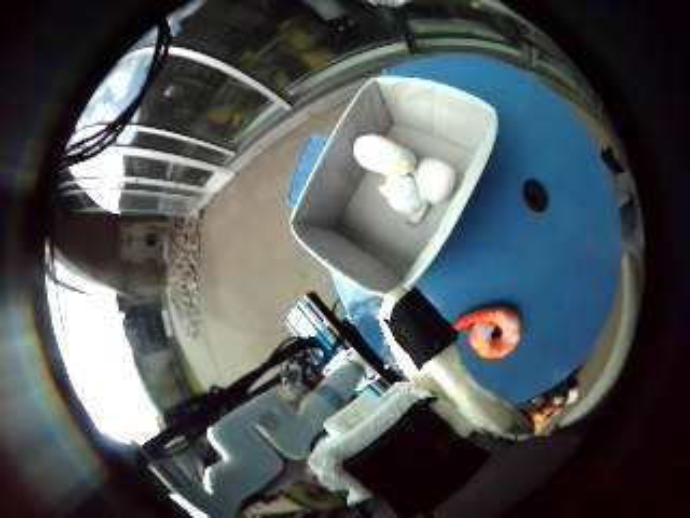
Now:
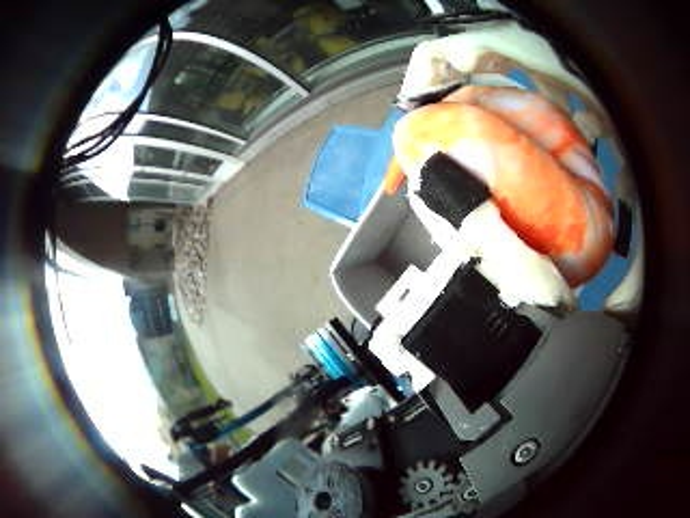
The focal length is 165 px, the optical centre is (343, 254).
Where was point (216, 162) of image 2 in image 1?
[207, 174]
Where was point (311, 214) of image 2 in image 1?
hidden
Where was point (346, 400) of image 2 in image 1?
[327, 372]
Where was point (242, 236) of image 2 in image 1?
[233, 244]
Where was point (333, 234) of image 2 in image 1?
hidden
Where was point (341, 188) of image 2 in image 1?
hidden
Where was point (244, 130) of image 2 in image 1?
[233, 142]
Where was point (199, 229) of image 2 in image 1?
[191, 241]
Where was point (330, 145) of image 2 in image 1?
[310, 150]
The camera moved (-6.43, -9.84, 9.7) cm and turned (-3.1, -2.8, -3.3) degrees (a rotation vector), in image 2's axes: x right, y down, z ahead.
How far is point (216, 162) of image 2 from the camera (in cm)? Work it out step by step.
Same point in image 1: (207, 174)
Lens distortion: too large to triangulate
Depth ~ 204.4 cm
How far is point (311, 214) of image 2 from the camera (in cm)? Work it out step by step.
Same point in image 1: hidden, so can't triangulate
Depth ~ 144.0 cm
